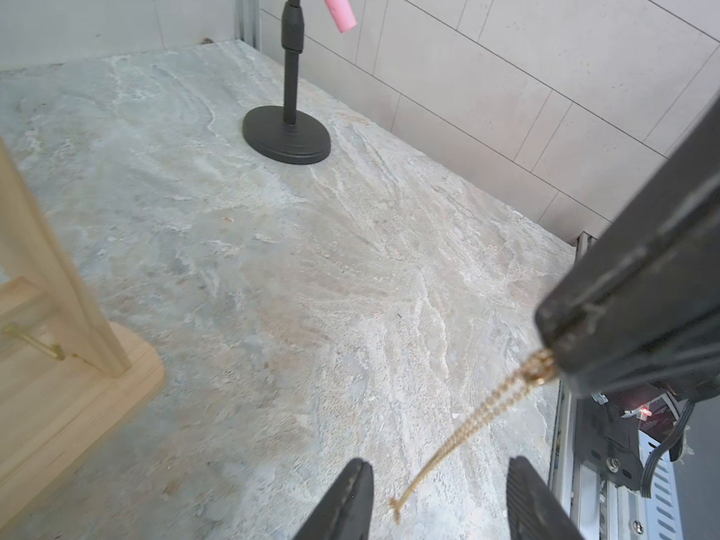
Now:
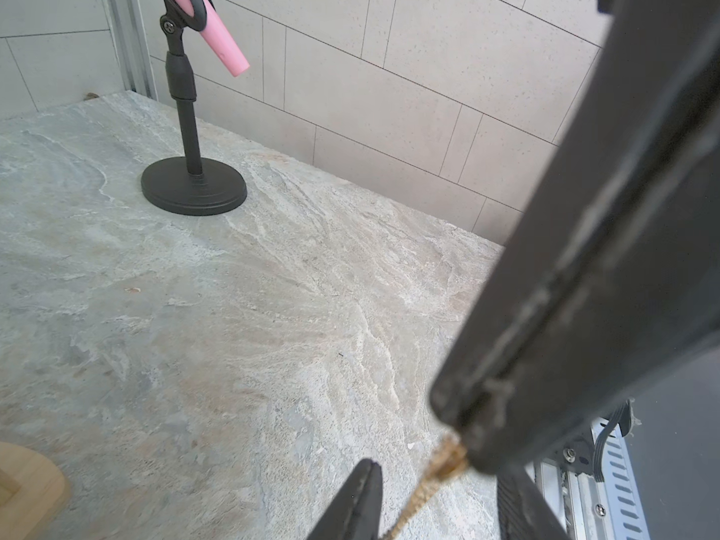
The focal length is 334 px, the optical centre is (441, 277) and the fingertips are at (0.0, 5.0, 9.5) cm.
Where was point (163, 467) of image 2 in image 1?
[239, 379]
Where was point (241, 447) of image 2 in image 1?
[304, 378]
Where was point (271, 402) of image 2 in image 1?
[333, 344]
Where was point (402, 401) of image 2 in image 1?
[452, 372]
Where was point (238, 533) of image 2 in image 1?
[295, 452]
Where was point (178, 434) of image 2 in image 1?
[253, 353]
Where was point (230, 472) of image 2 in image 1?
[293, 398]
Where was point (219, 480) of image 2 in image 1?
[283, 402]
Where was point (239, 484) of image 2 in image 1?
[299, 410]
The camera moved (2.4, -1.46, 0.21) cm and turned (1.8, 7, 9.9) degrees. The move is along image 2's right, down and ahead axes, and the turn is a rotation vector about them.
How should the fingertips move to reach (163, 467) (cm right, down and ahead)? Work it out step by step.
Same point in image 1: (239, 379)
Lens distortion: small
Corrected for the turn = (239, 379) rotated by (-1.8, -7, -9.9) degrees = (200, 440)
Disparity in x = 200 - 163 = 37 px
Pixels from centre = 200 - 441 = -241 px
Depth = (focal length * move right - pixels from centre * move ahead) / disparity = (334 * 2.4 - (-241) * 0.21) / 37 = (801.6 - (-50.61)) / 37 = 852.21 / 37 = 23.0 cm
Right of the camera ≈ -19.1 cm
Down from the camera ≈ 12.2 cm
Offset = (right, down, depth) - fingertips = (-19.1, 12.2, 23.0) - (0.0, 5.0, 9.5) = (-19.1, 7.2, 13.5) cm
Would the fingertips close on that exact spot? no
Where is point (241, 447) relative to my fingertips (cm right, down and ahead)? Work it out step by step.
Same point in image 1: (304, 378)
Lens distortion: small
Corrected for the turn = (304, 378) rotated by (-1.8, -7, -9.9) degrees = (274, 423)
Disparity in x = 274 - 241 = 33 px
Pixels from centre = 274 - 441 = -167 px
Depth = (focal length * move right - pixels from centre * move ahead) / disparity = (334 * 2.4 - (-167) * 0.21) / 33 = (801.6 - (-35.07)) / 33 = 836.67 / 33 = 25.4 cm
Right of the camera ≈ -15.2 cm
Down from the camera ≈ 12.1 cm
Offset = (right, down, depth) - fingertips = (-15.2, 12.1, 25.4) - (0.0, 5.0, 9.5) = (-15.2, 7.1, 15.9) cm
Would the fingertips close on that exact spot? no
